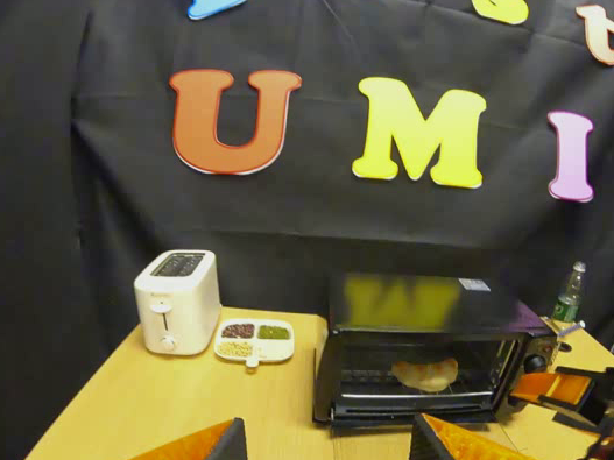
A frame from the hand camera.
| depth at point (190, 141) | 0.831 metres |
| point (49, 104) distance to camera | 0.634 metres |
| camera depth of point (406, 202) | 0.846 metres |
